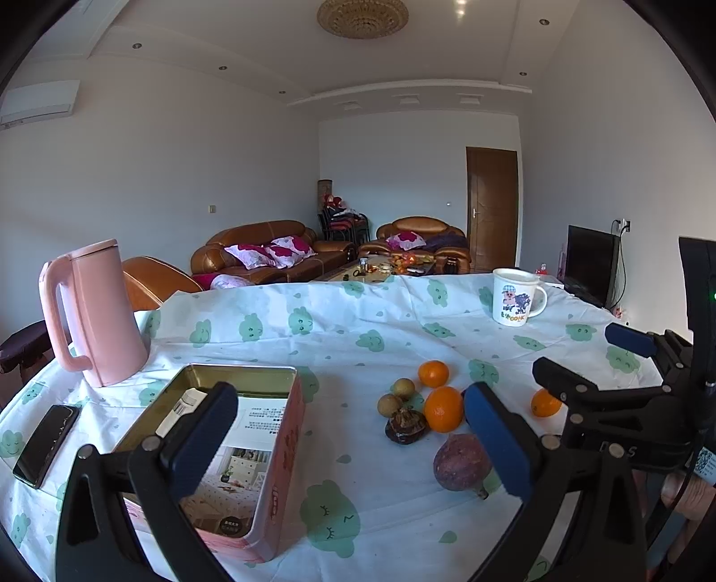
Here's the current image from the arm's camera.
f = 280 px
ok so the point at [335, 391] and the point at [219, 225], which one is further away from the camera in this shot Farther: the point at [219, 225]
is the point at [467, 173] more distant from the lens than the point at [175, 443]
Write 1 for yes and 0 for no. 1
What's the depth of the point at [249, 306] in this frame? Roughly 497mm.
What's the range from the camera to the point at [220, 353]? Close to 409mm.
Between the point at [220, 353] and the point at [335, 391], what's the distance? I get 216mm.
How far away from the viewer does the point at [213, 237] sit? It's about 2686mm away.
